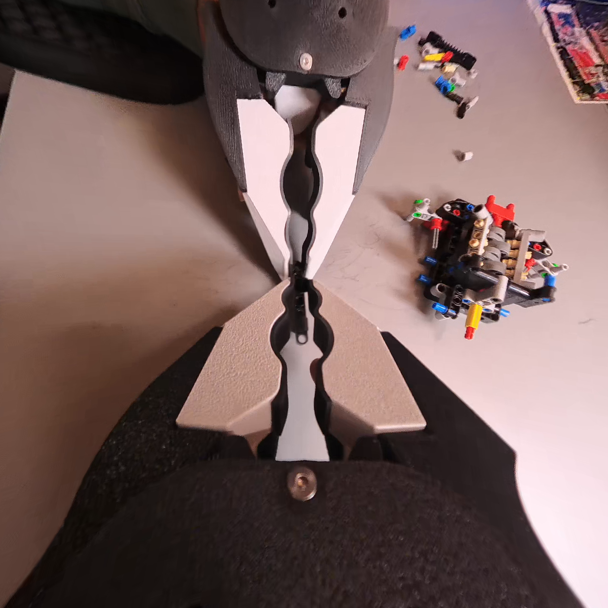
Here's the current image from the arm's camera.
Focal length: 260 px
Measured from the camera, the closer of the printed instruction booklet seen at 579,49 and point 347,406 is point 347,406.
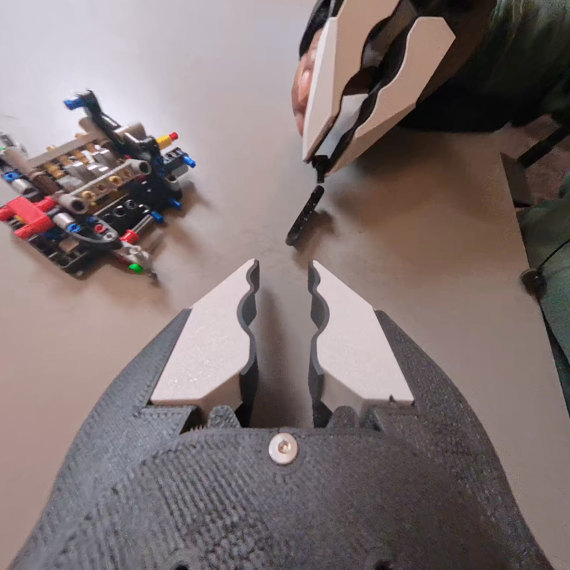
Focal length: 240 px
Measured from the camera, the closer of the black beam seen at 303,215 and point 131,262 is point 131,262.
